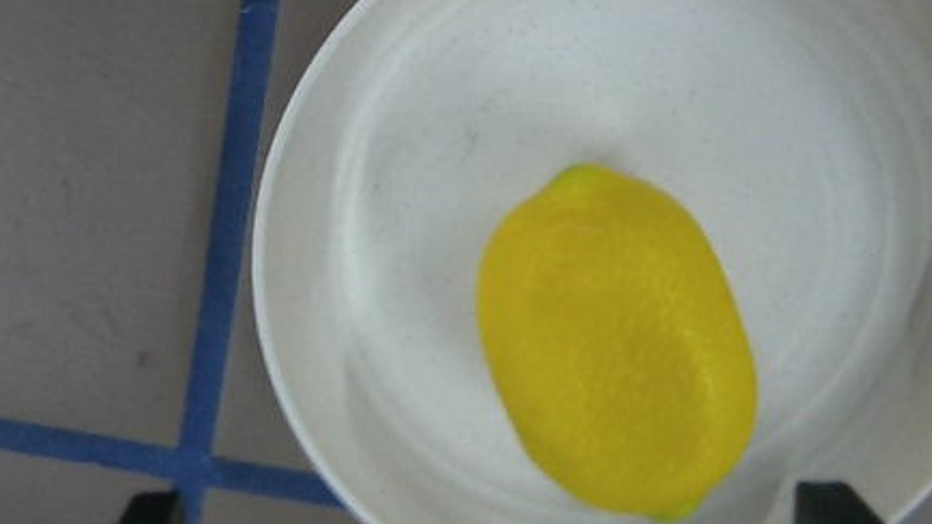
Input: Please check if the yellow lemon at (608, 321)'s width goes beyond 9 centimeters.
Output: No.
